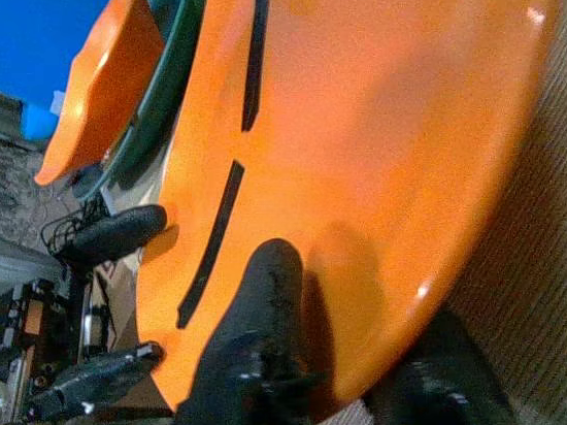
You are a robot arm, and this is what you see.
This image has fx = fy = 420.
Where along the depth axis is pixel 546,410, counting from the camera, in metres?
0.083 m
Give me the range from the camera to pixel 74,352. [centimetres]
23.4 cm
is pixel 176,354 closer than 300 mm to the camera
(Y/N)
Y
